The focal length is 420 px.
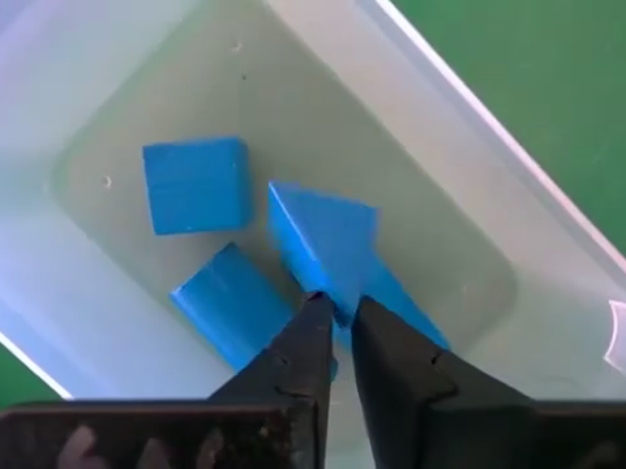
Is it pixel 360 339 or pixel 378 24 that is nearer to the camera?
pixel 360 339

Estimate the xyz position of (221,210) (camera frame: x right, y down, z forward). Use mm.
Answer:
(-30, -8, 138)

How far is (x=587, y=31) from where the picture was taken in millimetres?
158

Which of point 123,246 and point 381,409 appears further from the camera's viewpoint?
point 123,246

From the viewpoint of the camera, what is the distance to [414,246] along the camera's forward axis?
0.554ft

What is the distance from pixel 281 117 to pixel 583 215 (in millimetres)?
126

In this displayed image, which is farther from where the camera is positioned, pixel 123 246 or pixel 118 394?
pixel 123 246

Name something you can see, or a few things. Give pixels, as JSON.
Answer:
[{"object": "blue block", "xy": [325, 241]}]

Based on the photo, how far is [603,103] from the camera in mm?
162

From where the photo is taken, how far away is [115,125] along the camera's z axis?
6.44 inches

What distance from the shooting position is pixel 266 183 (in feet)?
0.545

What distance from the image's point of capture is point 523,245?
0.552ft

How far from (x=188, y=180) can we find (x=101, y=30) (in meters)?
0.058

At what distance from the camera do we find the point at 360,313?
0.305 feet

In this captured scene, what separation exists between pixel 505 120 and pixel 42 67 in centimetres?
16.1

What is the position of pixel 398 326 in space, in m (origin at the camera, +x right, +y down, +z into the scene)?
(0.017, 0.018, 0.085)

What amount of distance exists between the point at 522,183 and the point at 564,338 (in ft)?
0.211

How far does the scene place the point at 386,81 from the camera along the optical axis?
16.1cm
